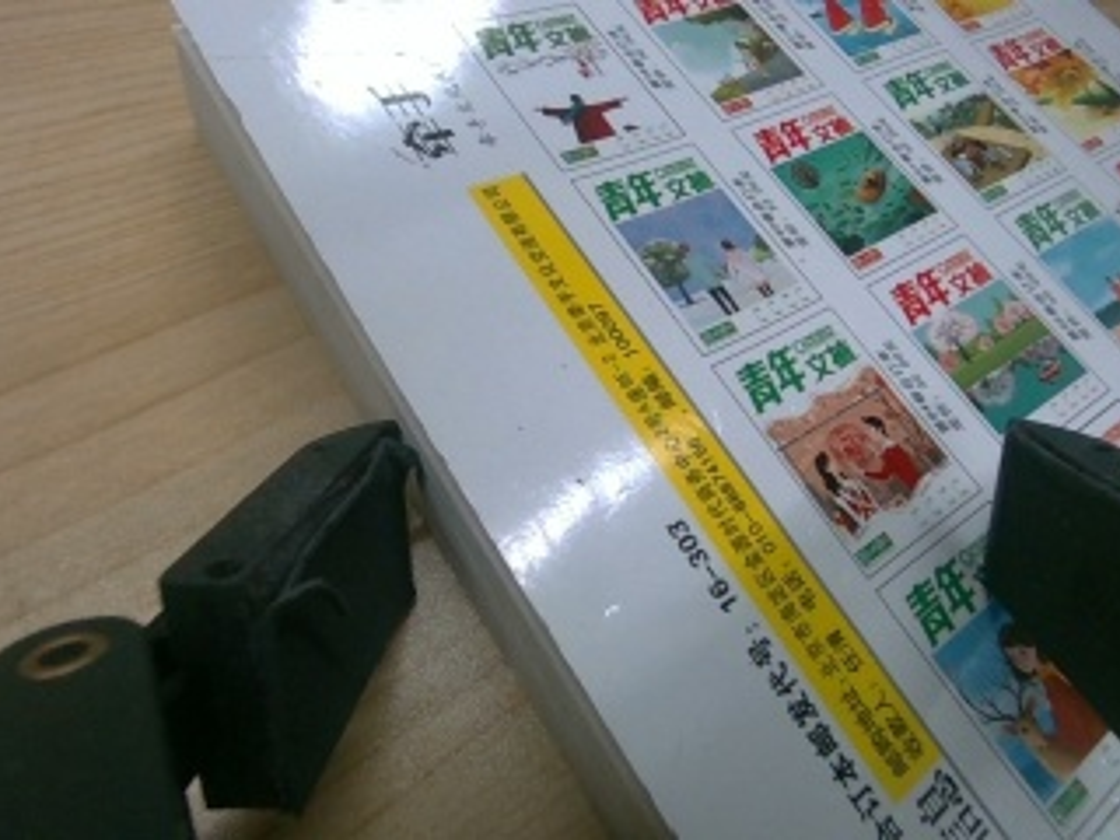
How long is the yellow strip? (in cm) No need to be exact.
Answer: 9
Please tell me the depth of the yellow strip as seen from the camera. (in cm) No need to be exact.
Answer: 9
